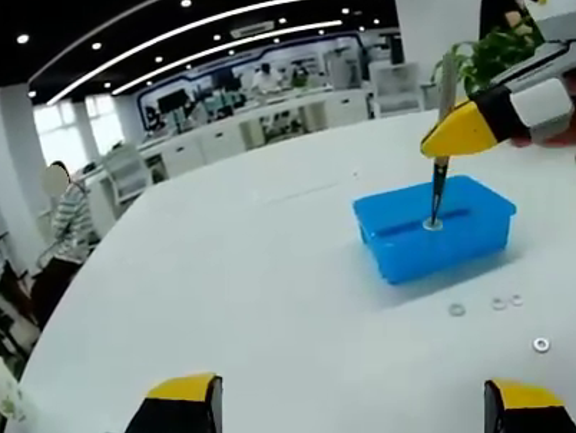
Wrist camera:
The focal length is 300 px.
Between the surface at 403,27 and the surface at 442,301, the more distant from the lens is the surface at 403,27.
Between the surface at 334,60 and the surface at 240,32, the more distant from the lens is the surface at 240,32.
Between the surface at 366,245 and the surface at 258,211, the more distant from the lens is the surface at 258,211.
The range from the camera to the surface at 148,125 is 5.5 m.
